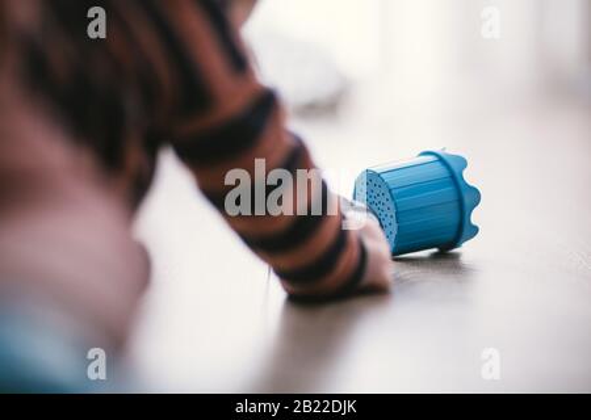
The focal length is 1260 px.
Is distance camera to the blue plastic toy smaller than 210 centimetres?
Yep.
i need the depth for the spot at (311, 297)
I'd estimate 82.1 centimetres.
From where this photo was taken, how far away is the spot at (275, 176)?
Estimated at 73.6 centimetres.
